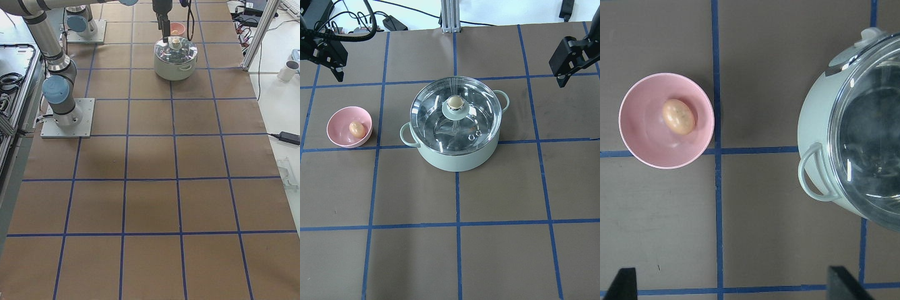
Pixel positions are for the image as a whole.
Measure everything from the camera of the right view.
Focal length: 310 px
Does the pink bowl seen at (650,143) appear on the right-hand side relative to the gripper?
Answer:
No
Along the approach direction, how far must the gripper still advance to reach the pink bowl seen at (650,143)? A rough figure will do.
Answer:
32cm
